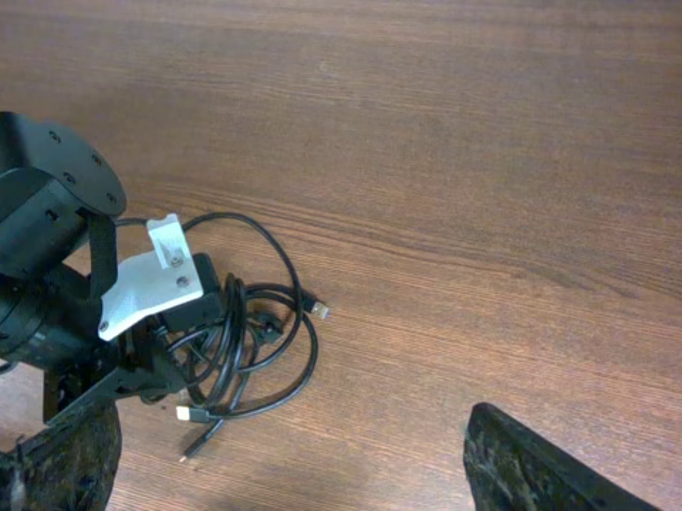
The camera sees the spot at pixel column 385, row 104 at a depth of 52.8 cm.
Between the spot at pixel column 228, row 254 and the spot at pixel column 294, row 39, the one more in the foreground is the spot at pixel column 228, row 254.
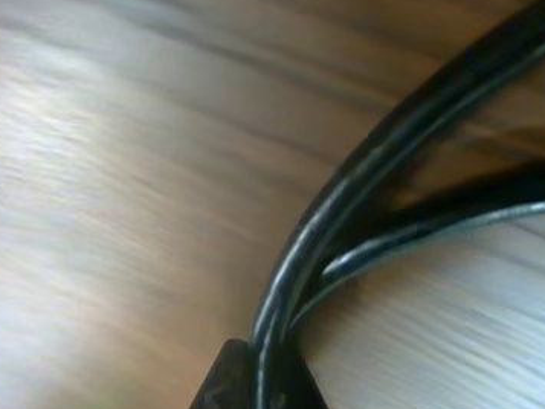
The camera sees the spot at pixel column 319, row 293 at a depth of 8.4 cm.
Between the spot at pixel column 83, row 334 and the spot at pixel column 183, row 121, the one more in the foreground is the spot at pixel column 183, row 121.
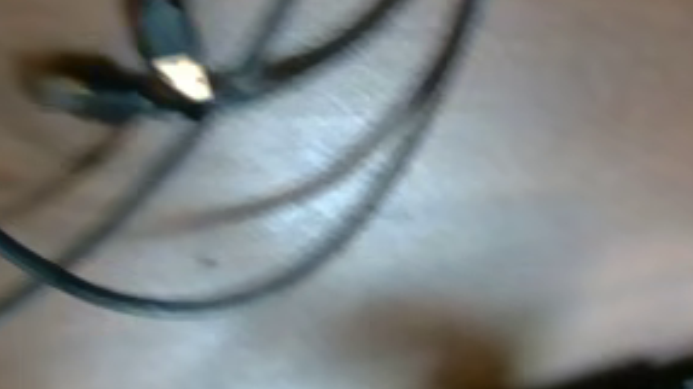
The camera sees the spot at pixel column 25, row 373 at a depth of 25.4 cm.
Between the spot at pixel column 385, row 380 and the spot at pixel column 143, row 339, the one more in the foreground is the spot at pixel column 143, row 339.
